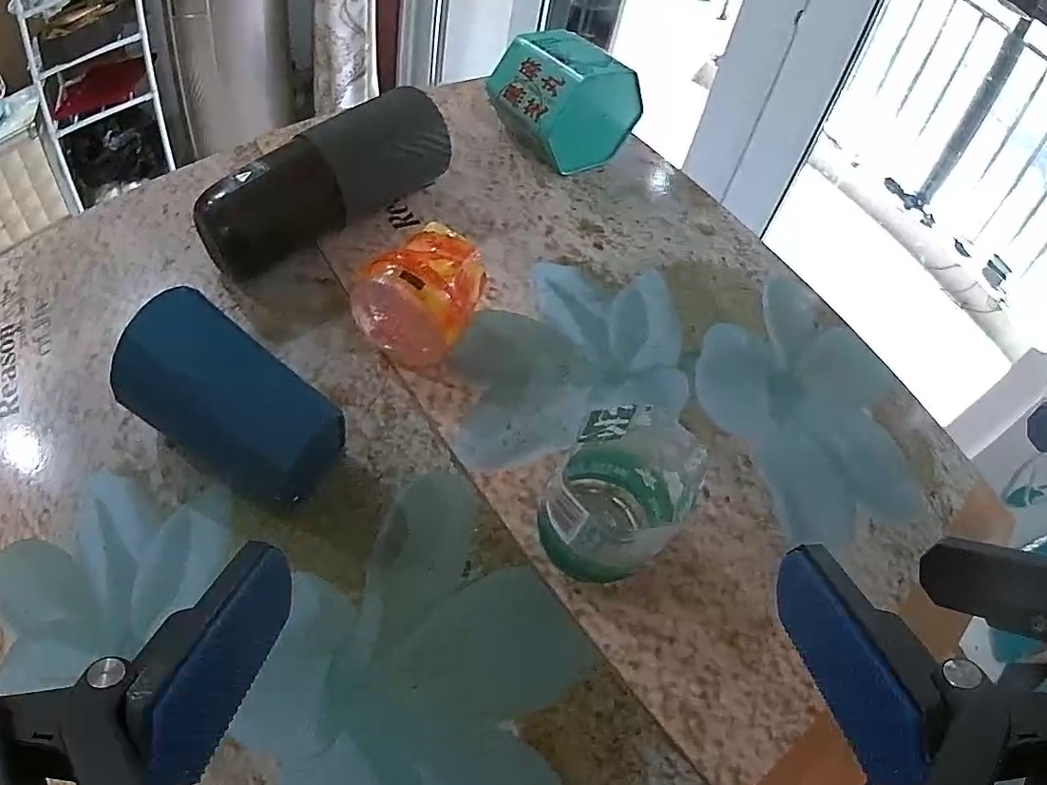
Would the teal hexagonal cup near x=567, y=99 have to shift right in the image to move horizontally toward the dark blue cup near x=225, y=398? no
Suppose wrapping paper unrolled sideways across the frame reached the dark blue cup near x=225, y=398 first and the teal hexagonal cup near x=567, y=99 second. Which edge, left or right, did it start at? left
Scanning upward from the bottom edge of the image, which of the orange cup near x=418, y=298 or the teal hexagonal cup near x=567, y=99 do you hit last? the teal hexagonal cup
